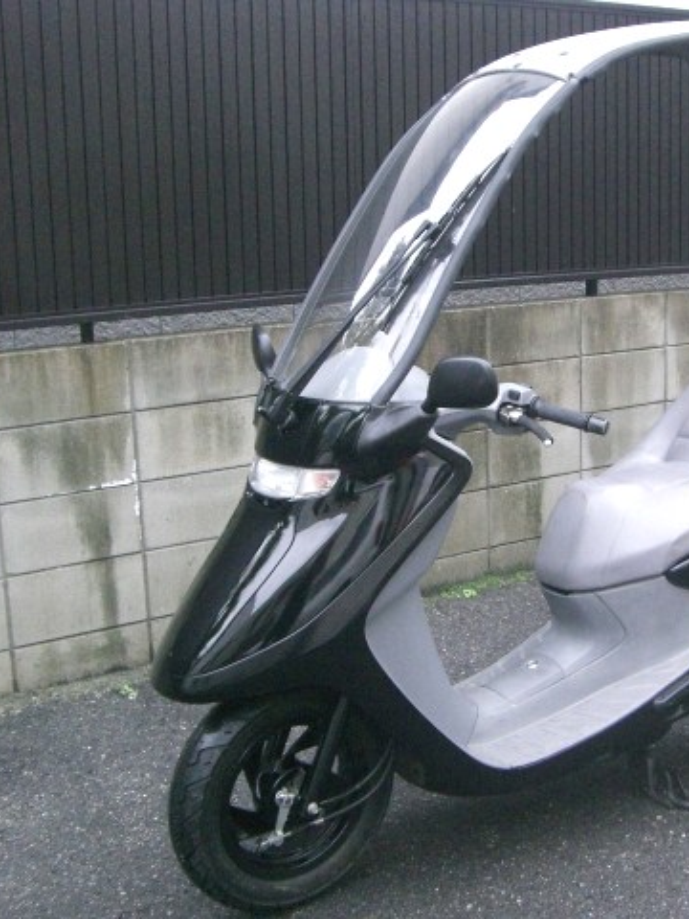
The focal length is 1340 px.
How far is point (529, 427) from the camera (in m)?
2.373
